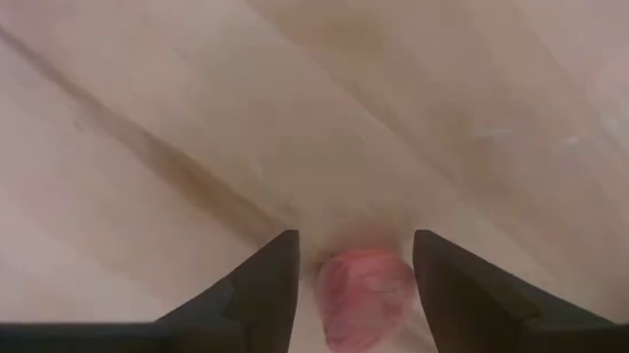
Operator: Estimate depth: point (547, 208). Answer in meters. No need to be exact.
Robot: It's 0.12 m away.
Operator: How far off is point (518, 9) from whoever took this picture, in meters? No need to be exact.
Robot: About 0.10 m from the camera.
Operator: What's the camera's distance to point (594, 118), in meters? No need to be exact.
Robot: Somewhere near 0.11 m.
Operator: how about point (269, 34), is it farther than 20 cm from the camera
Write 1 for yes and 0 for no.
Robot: 0
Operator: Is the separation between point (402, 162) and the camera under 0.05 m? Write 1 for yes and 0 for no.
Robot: 0
